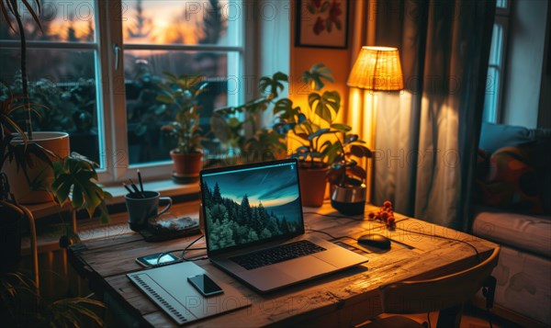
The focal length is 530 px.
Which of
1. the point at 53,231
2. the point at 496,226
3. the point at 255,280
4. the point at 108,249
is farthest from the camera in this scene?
the point at 496,226

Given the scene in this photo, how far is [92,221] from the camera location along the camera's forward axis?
2215 mm

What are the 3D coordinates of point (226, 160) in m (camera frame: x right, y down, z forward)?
(-0.23, -0.02, 2.52)

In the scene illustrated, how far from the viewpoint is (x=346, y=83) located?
2.72 metres

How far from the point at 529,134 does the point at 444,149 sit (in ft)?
1.79

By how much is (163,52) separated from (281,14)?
1.97 ft

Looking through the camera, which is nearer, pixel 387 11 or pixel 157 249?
pixel 157 249

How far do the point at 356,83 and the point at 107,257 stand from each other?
1322 millimetres

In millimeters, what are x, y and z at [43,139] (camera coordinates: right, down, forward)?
(-833, -89, 1916)

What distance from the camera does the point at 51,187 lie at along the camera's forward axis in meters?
1.69

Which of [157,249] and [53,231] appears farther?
[53,231]

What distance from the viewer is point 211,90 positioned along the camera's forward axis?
8.94ft

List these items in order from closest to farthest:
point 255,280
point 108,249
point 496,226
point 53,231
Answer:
point 255,280
point 108,249
point 53,231
point 496,226

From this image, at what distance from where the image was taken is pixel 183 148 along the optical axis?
2.55m

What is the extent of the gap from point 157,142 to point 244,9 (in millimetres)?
814

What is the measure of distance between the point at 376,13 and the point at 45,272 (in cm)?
188

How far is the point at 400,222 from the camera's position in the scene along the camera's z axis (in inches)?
81.7

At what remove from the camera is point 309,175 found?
89.0 inches

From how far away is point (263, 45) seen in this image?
278cm

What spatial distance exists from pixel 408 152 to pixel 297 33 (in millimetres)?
791

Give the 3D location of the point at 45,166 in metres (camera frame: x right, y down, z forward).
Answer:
(-0.79, 0.01, 1.82)

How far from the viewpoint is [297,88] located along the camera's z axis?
266 cm
